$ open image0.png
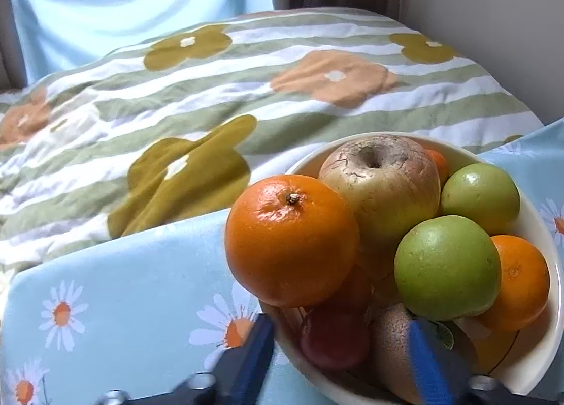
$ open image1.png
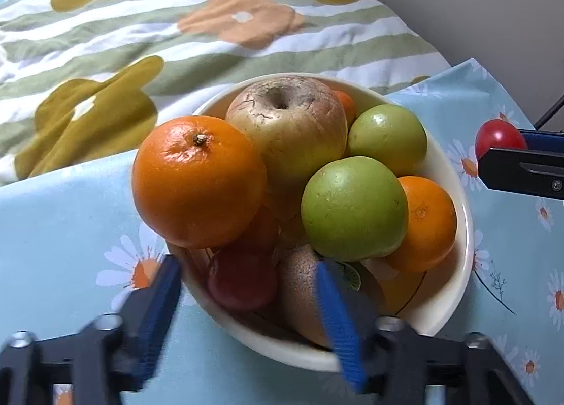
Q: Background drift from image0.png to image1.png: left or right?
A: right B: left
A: B: left
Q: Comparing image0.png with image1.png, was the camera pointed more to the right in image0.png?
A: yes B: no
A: B: no
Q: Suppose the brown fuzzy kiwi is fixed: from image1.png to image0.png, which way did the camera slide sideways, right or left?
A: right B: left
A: B: left
